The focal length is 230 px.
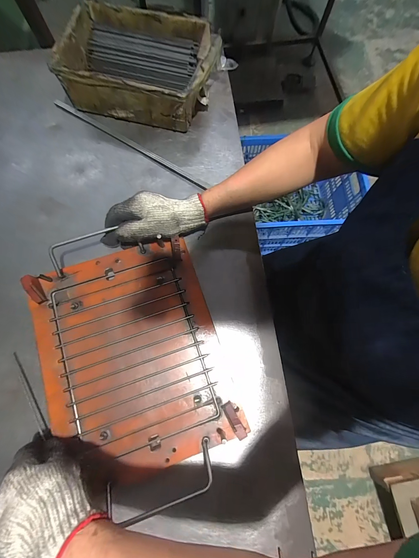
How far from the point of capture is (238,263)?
1.270 ft

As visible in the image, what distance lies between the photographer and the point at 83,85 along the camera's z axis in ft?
1.327

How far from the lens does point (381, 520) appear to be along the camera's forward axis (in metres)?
0.889

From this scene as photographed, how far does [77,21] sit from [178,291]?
1.694ft

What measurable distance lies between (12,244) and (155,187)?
258 millimetres

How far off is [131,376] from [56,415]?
4.26 inches

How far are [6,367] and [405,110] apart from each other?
571 millimetres

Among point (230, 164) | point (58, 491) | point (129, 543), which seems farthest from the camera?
point (230, 164)

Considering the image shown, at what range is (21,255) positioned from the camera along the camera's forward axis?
0.387 metres

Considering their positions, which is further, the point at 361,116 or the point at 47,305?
the point at 47,305

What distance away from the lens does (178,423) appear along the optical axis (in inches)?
12.34

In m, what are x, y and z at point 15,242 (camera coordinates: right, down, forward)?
(-0.327, -0.060, 0.388)

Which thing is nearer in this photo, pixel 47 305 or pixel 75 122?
pixel 47 305

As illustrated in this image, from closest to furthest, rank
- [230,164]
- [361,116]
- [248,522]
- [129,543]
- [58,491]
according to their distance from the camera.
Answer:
[129,543] → [58,491] → [361,116] → [248,522] → [230,164]

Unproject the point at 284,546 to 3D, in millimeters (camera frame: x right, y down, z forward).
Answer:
(95, 342, 293)

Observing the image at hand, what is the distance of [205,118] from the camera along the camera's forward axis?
0.457 m

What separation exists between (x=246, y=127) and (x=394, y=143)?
1.324 metres

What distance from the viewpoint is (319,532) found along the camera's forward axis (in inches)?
34.98

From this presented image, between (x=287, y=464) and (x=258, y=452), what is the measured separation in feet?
0.145

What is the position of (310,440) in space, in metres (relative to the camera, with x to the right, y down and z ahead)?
(0.184, 0.297, 0.427)

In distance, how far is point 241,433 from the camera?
29.2 centimetres

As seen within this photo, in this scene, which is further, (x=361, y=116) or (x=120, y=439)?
(x=120, y=439)

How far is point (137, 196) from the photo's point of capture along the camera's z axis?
1.081 feet
